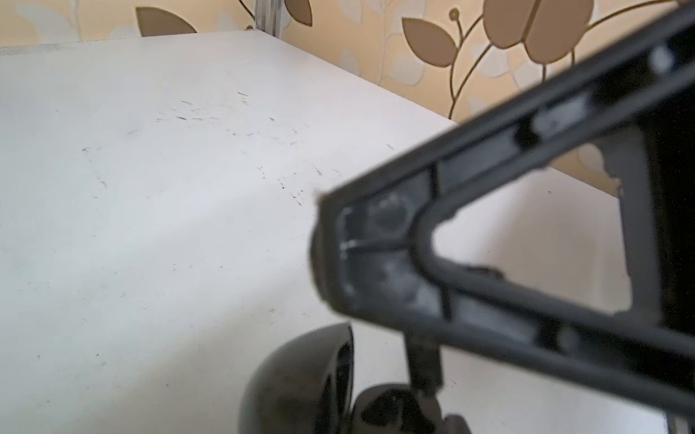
Depth reading at the point at (374, 30)? Answer in a sentence. Answer: That's 0.677 m.
Which is more close to camera, the point at (207, 386) or the point at (94, 280)? Answer in a sentence. Answer: That would be the point at (207, 386).
Does the point at (114, 350) sit beyond the 0.1 m mark from the camera? (Y/N) Answer: Y
Farther one, the point at (138, 87) or the point at (370, 105)? Answer in a sentence. Answer: The point at (370, 105), it's more distant.
Estimate, in the real 3D scene, the distance from the point at (94, 280) to the point at (207, 386). Tell me briefly. Answer: About 0.100 m apart.
Distance of the point at (72, 258) from the lens? Tell me briefly. Answer: Roughly 0.261 m.
Taking depth into account, what's the distance between the point at (114, 350) and the point at (72, 258)? Answer in a sentence. Answer: I get 0.077 m.
